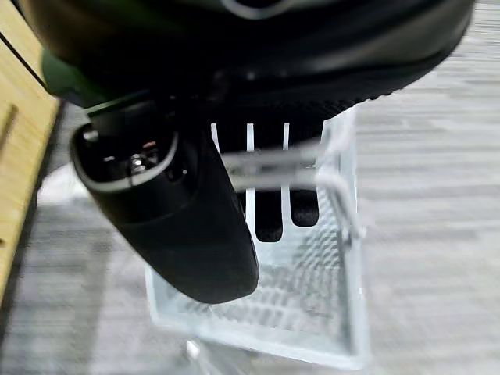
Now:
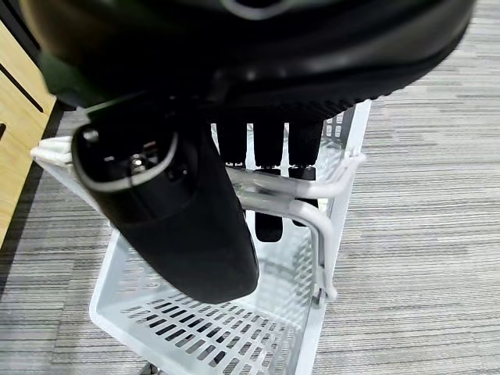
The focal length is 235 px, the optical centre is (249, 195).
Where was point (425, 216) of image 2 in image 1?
[435, 202]
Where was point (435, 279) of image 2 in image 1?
[446, 263]
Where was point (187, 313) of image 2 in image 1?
hidden
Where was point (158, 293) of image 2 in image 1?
hidden
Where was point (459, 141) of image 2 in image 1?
[470, 128]
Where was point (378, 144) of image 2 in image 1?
[389, 131]
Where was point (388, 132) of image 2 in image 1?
[399, 119]
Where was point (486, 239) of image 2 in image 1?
[496, 224]
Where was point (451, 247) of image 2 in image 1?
[461, 232]
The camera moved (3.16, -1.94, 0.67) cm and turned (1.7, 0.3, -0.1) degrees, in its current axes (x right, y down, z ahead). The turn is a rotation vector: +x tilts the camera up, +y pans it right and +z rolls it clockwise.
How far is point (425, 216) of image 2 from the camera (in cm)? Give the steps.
In image 1: (435, 202)
Lens distortion: small
With the camera's turn undone = (435, 202) rotated by (-1.7, -0.3, 0.1) degrees = (433, 209)
Disparity in x = 433 - 425 = 8 px, too small to triangulate
Depth ≈ 67.4 cm
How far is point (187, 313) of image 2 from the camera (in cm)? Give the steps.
In image 1: hidden, so can't triangulate
Depth ≈ 30.7 cm
